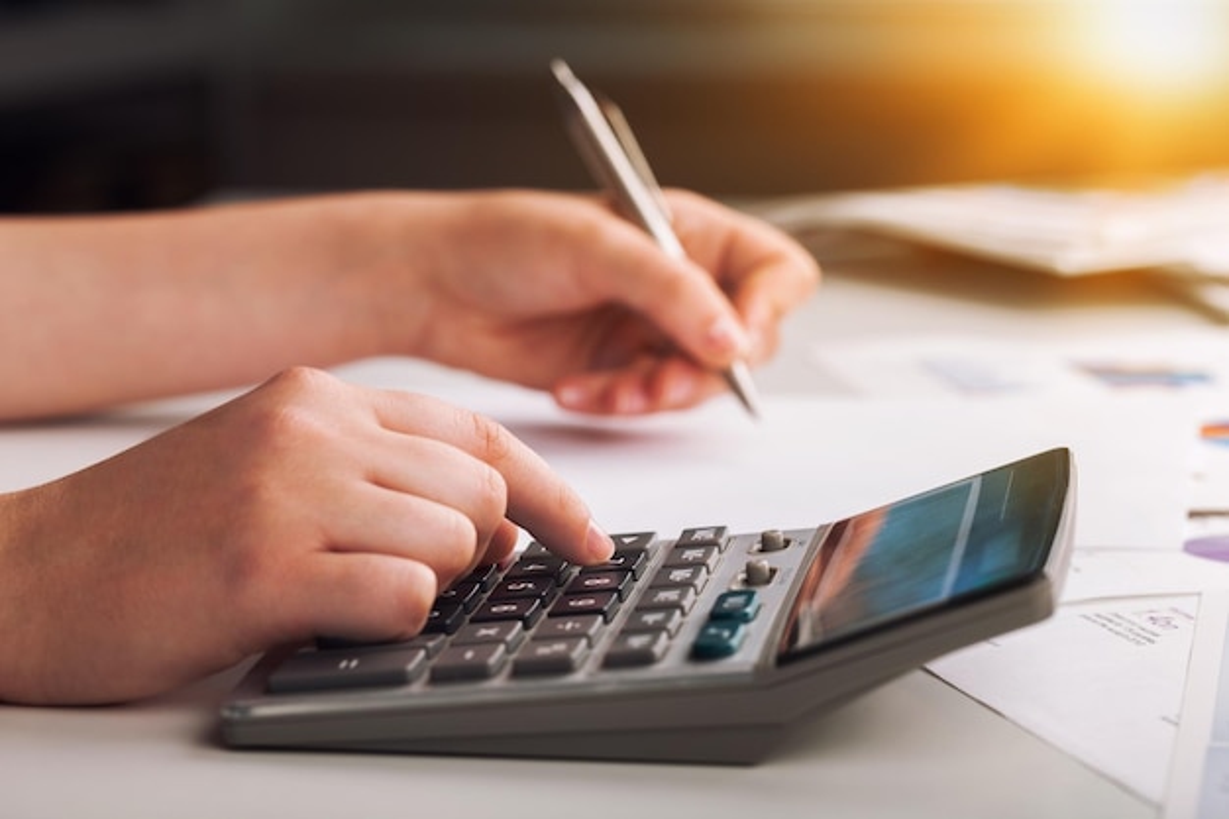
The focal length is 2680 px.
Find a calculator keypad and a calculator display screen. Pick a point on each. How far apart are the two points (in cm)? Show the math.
Calculator keypad: at (558, 617), depth ≈ 57.4 cm
Calculator display screen: at (929, 552), depth ≈ 57.4 cm
Gap across the image ≈ 8.1 cm
Depth gap = 57.4 − 57.4 = 0.0 cm
Straight-line distance = √(gap across the image² + depth gap²) = √(8.1² + 0.0²) = 8.1 cm
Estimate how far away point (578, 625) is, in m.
0.567
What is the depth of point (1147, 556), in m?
0.669
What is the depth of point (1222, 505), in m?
0.720
